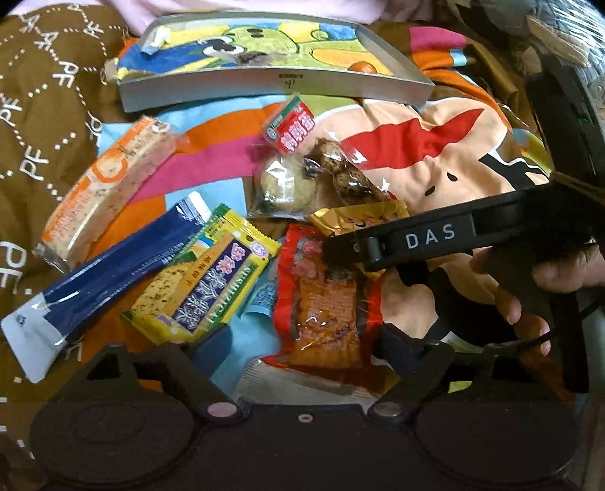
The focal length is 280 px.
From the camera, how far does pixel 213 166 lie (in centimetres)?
20.8

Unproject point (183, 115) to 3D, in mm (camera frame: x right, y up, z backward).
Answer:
(-122, 145, -237)

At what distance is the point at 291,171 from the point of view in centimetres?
21.6

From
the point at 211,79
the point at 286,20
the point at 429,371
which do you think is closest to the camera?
the point at 429,371

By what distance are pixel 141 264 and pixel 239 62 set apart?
20.4cm

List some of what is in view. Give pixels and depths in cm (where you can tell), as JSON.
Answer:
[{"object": "brown lettered cloth", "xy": [42, 125]}, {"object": "orange cracker sleeve", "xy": [110, 185], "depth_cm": 15.0}, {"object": "red packet", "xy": [325, 302], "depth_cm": 16.3}, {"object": "long blue stick", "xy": [110, 276], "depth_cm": 14.6}, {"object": "yellow cracker packet", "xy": [204, 287], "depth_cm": 16.3}]

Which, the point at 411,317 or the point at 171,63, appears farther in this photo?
the point at 171,63

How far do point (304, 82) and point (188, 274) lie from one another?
0.213 m

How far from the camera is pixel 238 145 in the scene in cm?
22.1

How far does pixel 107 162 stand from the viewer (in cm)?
15.4

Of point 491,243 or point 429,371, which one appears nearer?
point 429,371

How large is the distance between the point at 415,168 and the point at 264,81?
0.585 feet

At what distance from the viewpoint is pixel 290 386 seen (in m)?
0.133

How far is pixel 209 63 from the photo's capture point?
0.266 metres

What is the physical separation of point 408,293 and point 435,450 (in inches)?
5.83

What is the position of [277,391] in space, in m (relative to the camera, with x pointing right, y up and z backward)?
(-0.014, -0.066, -0.132)

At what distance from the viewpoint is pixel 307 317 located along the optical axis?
15.7 centimetres

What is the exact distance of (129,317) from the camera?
0.441 feet
